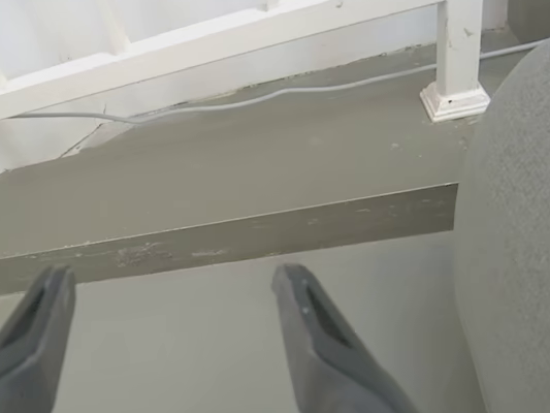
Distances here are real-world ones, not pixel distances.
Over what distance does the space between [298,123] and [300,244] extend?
0.195 m

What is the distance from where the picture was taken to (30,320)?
0.275 feet

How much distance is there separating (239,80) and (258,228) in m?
0.360

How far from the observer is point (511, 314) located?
308 mm

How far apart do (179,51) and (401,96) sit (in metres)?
0.315

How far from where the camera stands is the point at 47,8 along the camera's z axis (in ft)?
2.672

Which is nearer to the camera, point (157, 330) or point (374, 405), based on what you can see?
point (374, 405)

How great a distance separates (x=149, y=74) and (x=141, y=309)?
305 mm

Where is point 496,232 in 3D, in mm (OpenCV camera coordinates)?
(126, 16, 327)

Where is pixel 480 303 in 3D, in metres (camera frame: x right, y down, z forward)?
(0.131, 0.064, 0.362)

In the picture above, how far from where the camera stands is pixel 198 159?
743 mm

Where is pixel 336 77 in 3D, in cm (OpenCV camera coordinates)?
(9.1, -19.6, 83.4)

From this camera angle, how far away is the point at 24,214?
740 millimetres

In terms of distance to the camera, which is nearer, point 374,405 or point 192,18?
point 374,405

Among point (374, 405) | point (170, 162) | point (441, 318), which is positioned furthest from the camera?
point (170, 162)

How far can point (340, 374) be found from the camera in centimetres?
8.3

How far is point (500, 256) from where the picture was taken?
32.1 cm

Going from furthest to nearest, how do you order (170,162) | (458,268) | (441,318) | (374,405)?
(170,162), (441,318), (458,268), (374,405)

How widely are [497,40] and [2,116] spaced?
0.725 metres

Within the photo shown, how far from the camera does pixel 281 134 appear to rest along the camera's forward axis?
0.747 metres

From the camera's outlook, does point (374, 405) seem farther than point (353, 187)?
No

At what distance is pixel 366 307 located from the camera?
1.922ft
